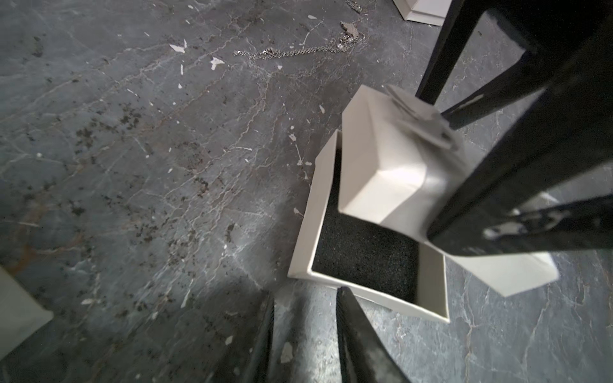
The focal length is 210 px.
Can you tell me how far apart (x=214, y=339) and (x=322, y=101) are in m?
0.15

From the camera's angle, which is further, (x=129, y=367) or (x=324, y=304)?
(x=324, y=304)

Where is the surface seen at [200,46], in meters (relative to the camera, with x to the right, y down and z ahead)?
(-0.073, -0.088, 0.148)

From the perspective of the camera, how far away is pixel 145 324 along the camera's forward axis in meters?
0.09

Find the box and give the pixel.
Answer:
[314, 212]

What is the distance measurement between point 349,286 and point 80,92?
16.5cm

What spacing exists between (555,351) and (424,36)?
302 mm

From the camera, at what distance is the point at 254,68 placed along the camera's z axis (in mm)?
157

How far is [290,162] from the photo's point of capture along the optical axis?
0.14m

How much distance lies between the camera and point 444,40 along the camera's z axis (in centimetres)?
10.0

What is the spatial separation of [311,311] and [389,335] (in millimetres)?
47

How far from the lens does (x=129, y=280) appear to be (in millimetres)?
92

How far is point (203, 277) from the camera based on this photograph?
10.0 centimetres

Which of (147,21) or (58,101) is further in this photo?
(147,21)

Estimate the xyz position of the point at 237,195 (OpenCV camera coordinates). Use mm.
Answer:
(-38, 7, 119)

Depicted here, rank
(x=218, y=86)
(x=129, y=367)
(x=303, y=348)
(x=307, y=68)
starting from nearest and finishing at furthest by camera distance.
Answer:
(x=129, y=367), (x=303, y=348), (x=218, y=86), (x=307, y=68)

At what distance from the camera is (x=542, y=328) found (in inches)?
6.06

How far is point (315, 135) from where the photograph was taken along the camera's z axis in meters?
0.15

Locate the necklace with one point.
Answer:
[298, 51]
